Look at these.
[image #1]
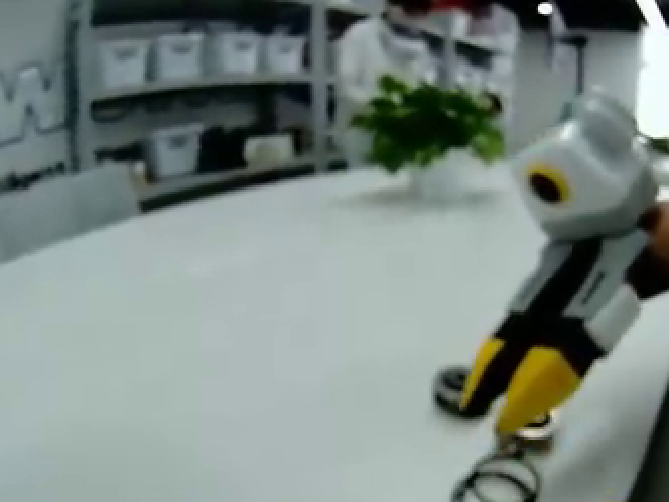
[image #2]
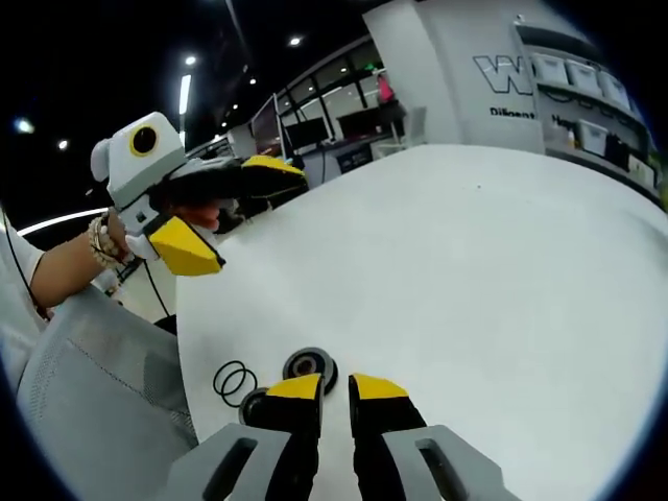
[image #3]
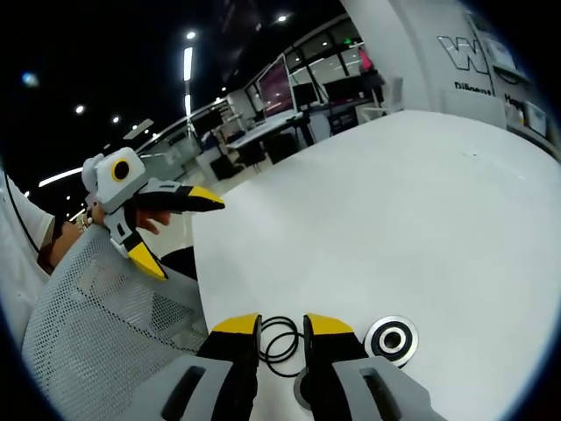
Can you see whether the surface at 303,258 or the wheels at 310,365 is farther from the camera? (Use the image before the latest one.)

The surface at 303,258 is farther.

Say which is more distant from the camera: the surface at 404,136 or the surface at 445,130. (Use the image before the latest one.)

The surface at 404,136 is the farther one.

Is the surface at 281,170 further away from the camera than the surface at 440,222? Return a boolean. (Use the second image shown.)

False

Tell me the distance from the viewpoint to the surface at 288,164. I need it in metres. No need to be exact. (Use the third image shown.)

Close to 0.5 metres.

